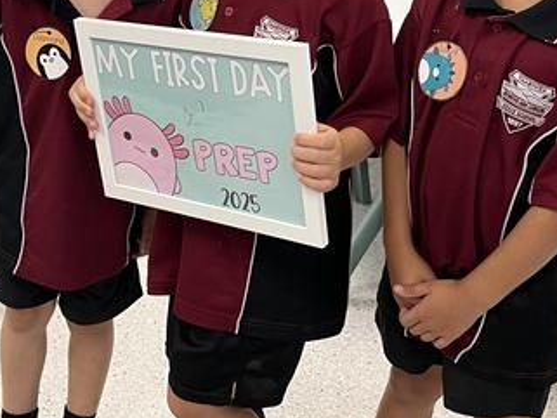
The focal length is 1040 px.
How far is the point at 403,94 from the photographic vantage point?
1.37 metres

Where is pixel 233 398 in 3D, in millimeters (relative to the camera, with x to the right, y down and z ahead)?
(-64, 266, 1481)

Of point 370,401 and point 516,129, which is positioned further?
point 370,401

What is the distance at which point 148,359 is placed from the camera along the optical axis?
7.52 ft

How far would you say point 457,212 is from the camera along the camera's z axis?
1.33 meters

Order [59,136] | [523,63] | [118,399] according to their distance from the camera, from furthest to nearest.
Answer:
[118,399] → [59,136] → [523,63]

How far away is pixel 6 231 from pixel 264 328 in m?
0.45

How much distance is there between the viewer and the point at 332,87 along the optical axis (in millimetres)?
1321

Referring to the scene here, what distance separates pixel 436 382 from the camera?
1537 mm

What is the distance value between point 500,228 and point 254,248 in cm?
32

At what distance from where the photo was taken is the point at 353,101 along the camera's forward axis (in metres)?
1.31

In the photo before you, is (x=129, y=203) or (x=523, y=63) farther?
(x=129, y=203)

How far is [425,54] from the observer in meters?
1.31

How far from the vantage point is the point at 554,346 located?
1379mm

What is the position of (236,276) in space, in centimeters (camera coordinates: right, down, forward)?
(-6, 9, 139)

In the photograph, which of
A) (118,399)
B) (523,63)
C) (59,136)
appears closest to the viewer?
(523,63)

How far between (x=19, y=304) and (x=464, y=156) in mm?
748

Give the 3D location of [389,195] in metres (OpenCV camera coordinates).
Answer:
(0.15, -0.02, 1.39)

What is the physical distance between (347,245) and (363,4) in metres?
0.35

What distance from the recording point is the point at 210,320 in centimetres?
141

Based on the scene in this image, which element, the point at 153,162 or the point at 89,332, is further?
the point at 89,332

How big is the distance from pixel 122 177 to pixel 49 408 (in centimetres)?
85

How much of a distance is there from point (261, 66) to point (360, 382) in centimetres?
123
